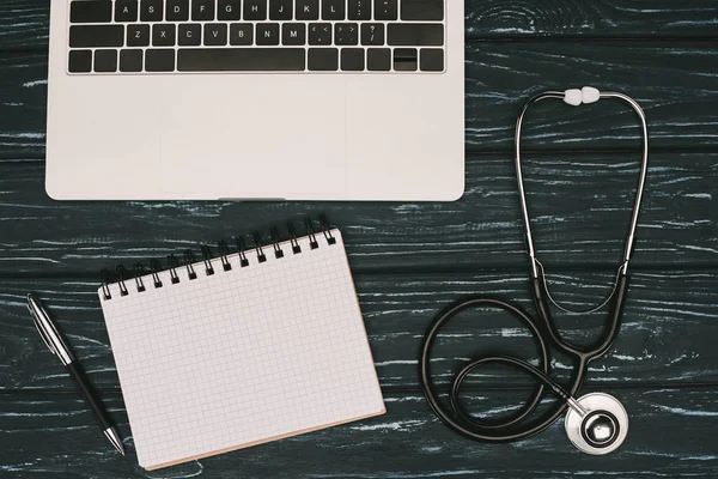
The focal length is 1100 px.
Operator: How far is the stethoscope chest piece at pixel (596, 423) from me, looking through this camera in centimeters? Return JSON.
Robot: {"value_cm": 78.7}
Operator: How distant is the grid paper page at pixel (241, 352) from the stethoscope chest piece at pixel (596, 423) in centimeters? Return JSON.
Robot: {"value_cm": 26.0}
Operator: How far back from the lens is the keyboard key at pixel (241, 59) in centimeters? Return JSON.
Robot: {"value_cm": 79.1}
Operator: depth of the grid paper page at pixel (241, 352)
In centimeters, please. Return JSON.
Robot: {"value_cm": 79.8}
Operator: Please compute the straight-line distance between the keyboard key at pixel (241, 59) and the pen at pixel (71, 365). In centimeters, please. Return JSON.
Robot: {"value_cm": 25.4}
